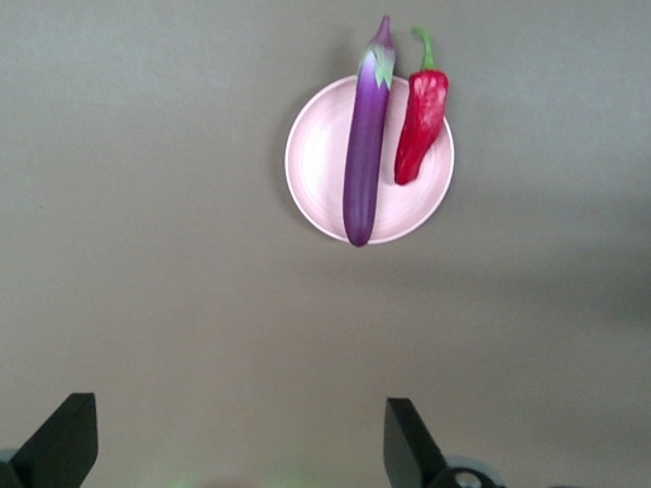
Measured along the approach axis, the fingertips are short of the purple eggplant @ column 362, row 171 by 40 centimeters.
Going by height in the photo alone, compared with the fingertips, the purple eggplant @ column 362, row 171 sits higher.
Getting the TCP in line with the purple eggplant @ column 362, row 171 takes 11 centimeters right and 11 centimeters up.
